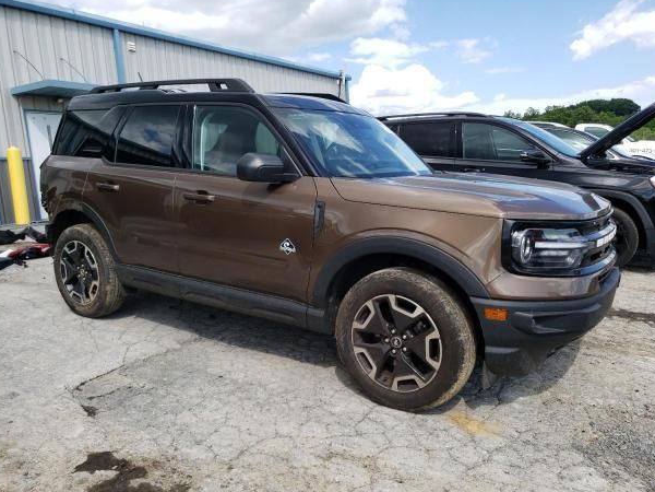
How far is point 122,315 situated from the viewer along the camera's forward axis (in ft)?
15.3

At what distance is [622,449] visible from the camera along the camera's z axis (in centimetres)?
265

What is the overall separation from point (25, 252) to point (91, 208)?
136 inches

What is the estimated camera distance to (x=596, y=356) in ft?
12.4

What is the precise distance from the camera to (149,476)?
242 cm

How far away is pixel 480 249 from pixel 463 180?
84cm

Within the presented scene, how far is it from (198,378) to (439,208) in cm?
190

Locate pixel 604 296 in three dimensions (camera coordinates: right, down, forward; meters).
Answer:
(1.49, 0.27, 2.85)

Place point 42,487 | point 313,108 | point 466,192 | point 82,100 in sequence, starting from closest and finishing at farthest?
1. point 42,487
2. point 466,192
3. point 313,108
4. point 82,100

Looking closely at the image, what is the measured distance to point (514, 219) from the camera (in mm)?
2635

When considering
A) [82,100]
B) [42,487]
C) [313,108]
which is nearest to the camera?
[42,487]

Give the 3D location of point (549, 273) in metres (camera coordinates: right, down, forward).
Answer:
(1.12, 0.14, 2.68)

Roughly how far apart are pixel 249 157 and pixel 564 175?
4.51 metres

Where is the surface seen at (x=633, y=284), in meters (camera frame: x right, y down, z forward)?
(3.29, 0.42, 5.70)

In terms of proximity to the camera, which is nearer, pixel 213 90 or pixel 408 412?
pixel 408 412

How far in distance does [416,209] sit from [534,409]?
136 cm

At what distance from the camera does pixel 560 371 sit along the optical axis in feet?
11.6

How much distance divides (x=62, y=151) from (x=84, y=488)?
3.26 meters

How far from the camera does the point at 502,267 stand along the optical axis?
2.65 meters

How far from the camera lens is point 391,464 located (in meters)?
2.52

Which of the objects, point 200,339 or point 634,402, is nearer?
point 634,402

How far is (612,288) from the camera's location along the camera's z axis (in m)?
2.99

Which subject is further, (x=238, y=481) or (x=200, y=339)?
(x=200, y=339)
